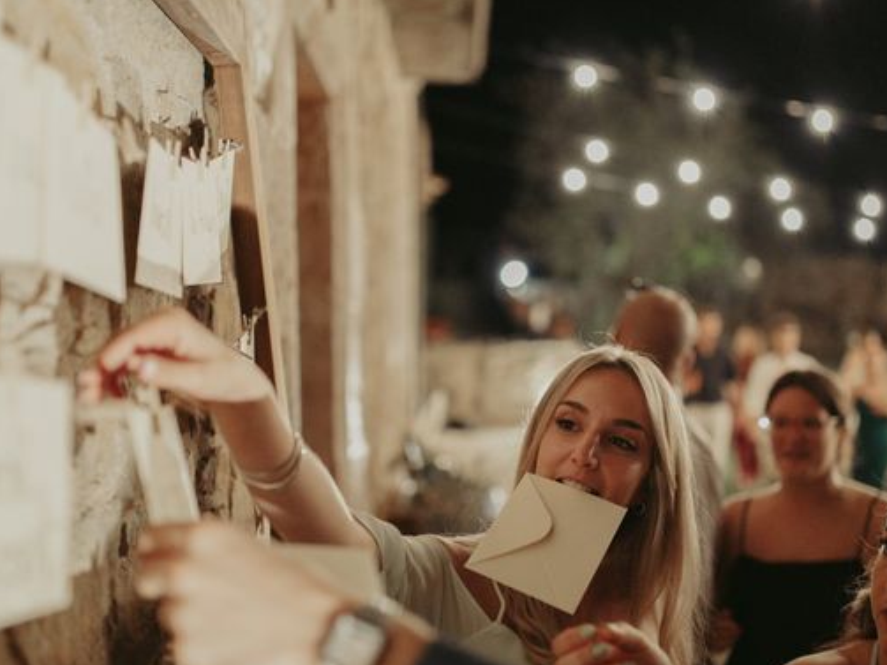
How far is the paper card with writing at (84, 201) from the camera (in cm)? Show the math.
Endpoints: (62, 77), (65, 279)
Physical span ≈ 23.0 cm
Apparent span = sqrt((65 - 62)^2 + (279 - 77)^2) = 202 px
Focal length ≈ 890 px
Depth = focal length * physical span / apparent span = 890 * 23.0 / 202 = 101.3 cm
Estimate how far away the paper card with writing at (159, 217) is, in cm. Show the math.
Endpoints: (160, 142), (160, 293)
Physical span ≈ 21.4 cm
Apparent span = 293 - 142 = 151 px
Depth = focal length * physical span / apparent span = 890 * 21.4 / 151 = 126.1 cm
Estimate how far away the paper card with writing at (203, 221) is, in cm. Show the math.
Endpoints: (203, 160), (204, 285)
Physical span ≈ 20.1 cm
Apparent span = sqrt((204 - 203)^2 + (285 - 160)^2) = 125 px
Depth = focal length * physical span / apparent span = 890 * 20.1 / 125 = 143.1 cm
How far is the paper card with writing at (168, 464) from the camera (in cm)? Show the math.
Endpoints: (147, 404), (173, 523)
Physical span ≈ 14.1 cm
Apparent span = sqrt((173 - 147)^2 + (523 - 404)^2) = 122 px
Depth = focal length * physical span / apparent span = 890 * 14.1 / 122 = 102.9 cm
